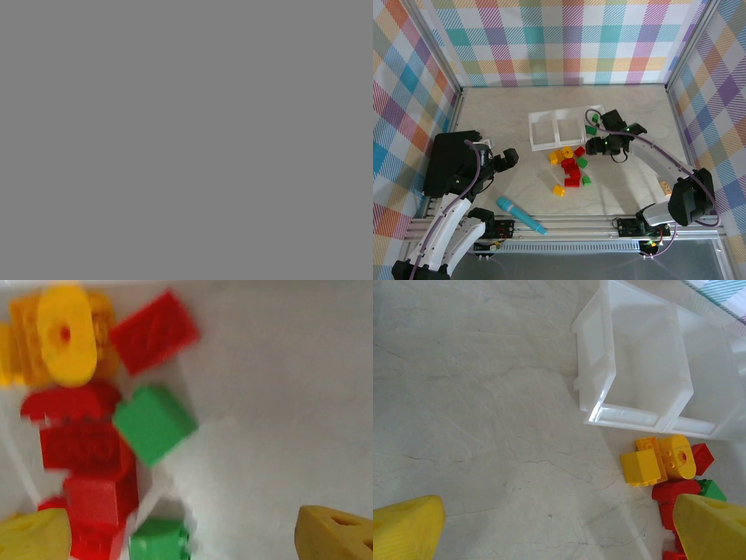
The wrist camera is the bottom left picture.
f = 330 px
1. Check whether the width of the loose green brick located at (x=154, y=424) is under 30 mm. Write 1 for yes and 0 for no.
0
